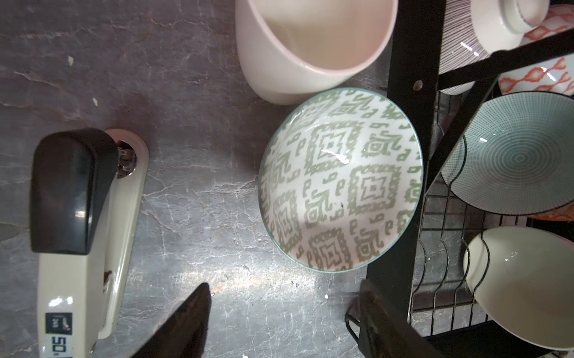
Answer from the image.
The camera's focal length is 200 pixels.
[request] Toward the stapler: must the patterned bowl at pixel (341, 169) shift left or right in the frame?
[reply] Left
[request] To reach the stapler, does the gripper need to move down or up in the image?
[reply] Up
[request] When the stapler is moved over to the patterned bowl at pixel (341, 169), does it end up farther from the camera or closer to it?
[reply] Farther
